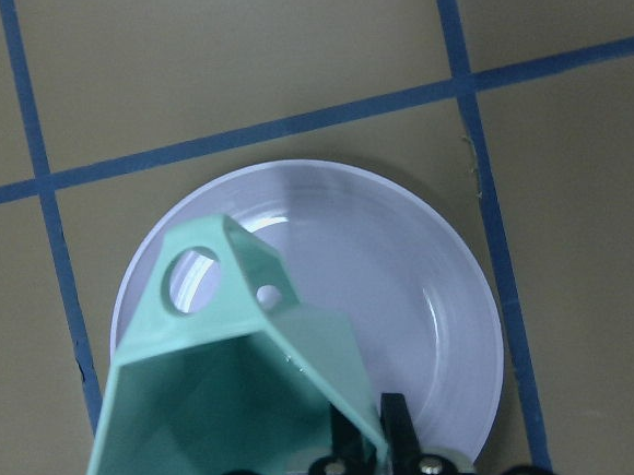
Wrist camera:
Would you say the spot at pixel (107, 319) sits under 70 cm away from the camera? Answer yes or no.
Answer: Yes.
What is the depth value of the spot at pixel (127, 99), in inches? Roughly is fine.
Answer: 11
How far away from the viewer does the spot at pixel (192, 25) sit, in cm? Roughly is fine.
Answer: 28
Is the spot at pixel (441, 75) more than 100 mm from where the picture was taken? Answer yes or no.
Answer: Yes.
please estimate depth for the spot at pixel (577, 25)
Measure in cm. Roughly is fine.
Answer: 26
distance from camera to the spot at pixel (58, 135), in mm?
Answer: 294
